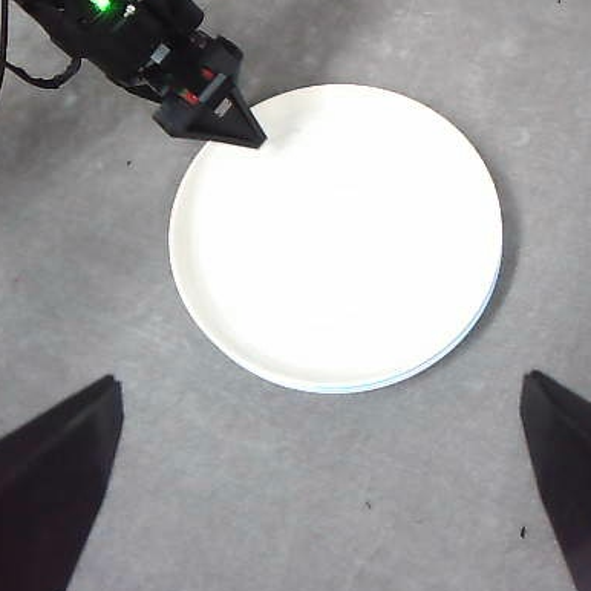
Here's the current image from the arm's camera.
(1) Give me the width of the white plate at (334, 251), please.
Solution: My estimate is 20 cm.
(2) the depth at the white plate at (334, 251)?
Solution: Close to 44 cm.
